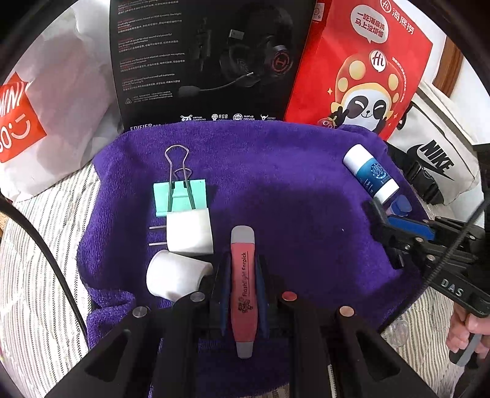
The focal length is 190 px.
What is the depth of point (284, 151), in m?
0.198
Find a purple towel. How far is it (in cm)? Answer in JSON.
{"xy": [275, 171], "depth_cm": 18.5}
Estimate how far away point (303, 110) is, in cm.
20.4
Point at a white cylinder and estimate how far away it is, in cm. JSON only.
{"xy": [174, 275], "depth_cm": 9.3}
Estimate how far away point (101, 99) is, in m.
0.136
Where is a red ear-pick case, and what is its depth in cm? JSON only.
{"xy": [243, 285], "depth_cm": 11.0}
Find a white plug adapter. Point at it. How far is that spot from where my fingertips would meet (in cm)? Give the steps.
Where the fingertips would meet: at (241, 261), depth ≈ 13.1 cm
White plug adapter: at (189, 233), depth ≈ 11.1 cm
Forward = object depth − fingertip depth = 11.1 − 13.1 = -2.0 cm
Right of the fingertips ≈ -3.1 cm
Down from the fingertips ≈ -2.2 cm
Total distance = √(forward² + right² + down²) = √((-2.0)² + (-3.1)² + (-2.2)²) = 4.3 cm
